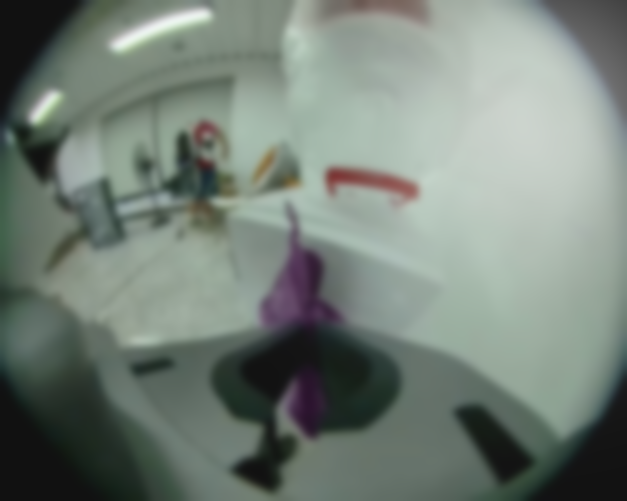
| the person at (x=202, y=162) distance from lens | 1.40 m |
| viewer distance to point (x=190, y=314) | 0.84 m |
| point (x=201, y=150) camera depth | 1.32 m |
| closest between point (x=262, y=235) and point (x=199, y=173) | point (x=262, y=235) |
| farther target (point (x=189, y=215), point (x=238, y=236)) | point (x=189, y=215) |
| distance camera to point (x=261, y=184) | 1.65 m |
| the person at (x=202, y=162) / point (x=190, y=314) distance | 1.72 m |
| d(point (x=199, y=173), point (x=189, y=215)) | 0.73 m |
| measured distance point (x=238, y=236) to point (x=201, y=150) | 2.06 m |
